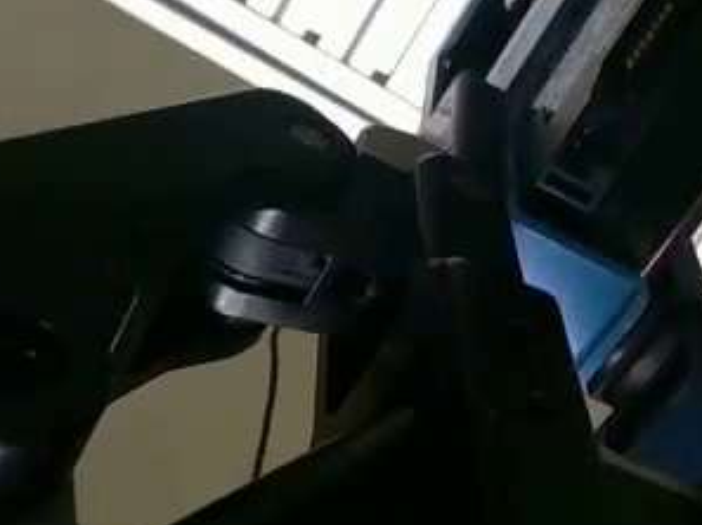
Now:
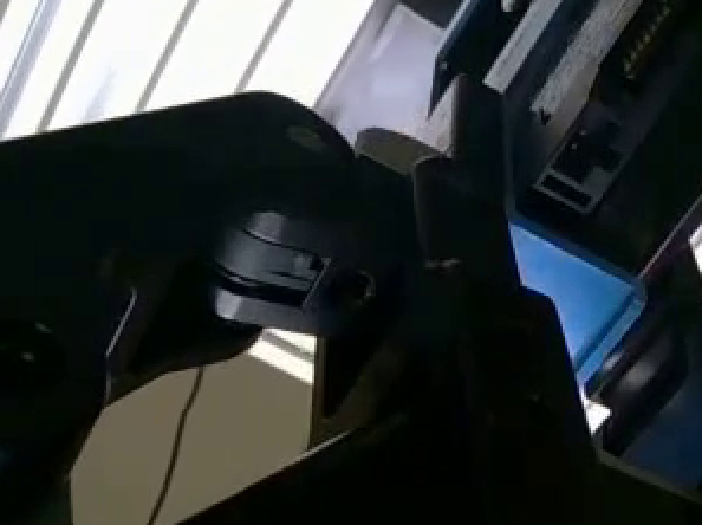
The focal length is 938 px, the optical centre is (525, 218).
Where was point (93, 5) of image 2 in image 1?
out of view
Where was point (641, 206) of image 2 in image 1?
moved
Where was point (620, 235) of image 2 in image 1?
moved
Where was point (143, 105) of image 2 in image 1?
out of view
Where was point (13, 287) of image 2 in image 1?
on the gripper
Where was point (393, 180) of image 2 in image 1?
on the gripper
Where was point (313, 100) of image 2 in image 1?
out of view
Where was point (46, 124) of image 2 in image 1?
out of view
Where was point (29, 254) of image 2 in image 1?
on the gripper
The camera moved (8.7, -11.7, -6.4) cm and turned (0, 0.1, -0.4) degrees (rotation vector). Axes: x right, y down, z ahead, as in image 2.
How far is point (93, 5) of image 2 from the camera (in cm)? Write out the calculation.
In image 1: out of view, so can't triangulate
Estimated depth ≈ 47.1 cm
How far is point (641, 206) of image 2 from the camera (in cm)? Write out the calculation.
In image 1: it moved, so can't triangulate
Estimated depth ≈ 13.7 cm
